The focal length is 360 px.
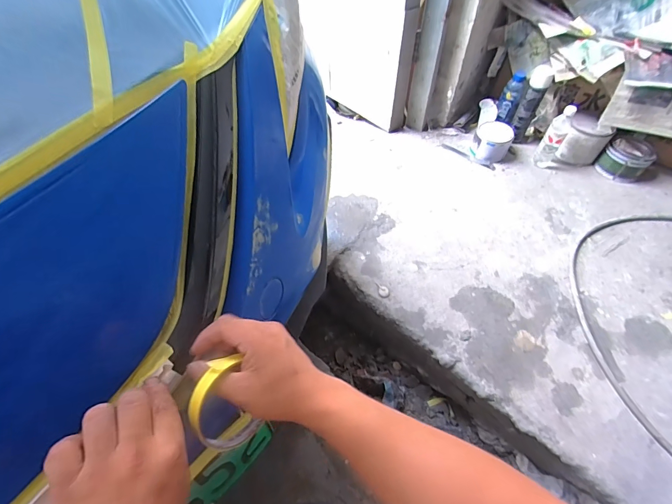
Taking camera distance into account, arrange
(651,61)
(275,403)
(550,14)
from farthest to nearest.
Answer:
(550,14)
(651,61)
(275,403)

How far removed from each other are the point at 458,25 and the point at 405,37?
175mm

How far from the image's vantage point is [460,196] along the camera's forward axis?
1.239 meters

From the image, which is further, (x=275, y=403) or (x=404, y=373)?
(x=404, y=373)

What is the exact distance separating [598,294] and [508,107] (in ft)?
2.614

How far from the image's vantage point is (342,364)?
3.483ft

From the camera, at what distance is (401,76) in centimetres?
132.6

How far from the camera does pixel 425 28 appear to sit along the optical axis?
1230mm

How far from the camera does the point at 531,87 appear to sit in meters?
1.261

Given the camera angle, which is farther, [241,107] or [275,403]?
[241,107]

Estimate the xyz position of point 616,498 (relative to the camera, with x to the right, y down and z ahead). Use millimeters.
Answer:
(575, 505, 730)

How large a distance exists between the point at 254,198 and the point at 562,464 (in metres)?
0.880

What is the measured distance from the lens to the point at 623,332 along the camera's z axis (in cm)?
94.4

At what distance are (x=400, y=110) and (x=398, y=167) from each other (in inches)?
10.60

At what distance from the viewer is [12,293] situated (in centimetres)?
24.2

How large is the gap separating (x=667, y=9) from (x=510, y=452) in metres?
1.427

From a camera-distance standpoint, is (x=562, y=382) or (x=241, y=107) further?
(x=562, y=382)

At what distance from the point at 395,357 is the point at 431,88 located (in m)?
0.999

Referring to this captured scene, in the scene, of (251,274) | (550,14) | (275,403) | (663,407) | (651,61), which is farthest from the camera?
(550,14)

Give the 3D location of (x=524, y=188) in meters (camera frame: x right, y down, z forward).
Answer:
(0.678, -0.229, 1.280)

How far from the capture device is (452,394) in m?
0.961

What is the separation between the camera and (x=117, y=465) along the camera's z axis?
239 mm

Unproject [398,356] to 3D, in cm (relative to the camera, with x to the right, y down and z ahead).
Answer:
(18.8, 31.1, 106.2)
